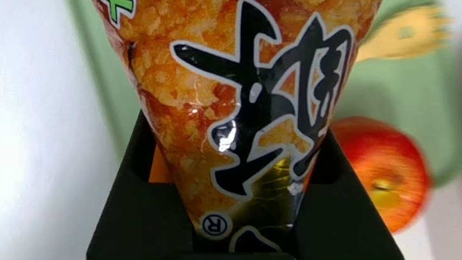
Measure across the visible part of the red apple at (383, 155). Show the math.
True size ≈ 7.4 cm
Edge pixels: (361, 117), (418, 215)
Size in the image = √((418 - 361)² + (215 - 117)²) = 113 px
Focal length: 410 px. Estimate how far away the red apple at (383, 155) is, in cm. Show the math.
Distance = focal length · true size / size in the image = 410 · 7.4 / 113 = 26.8 cm
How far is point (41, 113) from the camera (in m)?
0.303
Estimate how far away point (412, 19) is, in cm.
33.2
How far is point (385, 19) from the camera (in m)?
0.334
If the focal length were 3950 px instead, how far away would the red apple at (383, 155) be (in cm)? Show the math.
Distance = focal length · true size / size in the image = 3950 · 7.4 / 113 = 258.7 cm
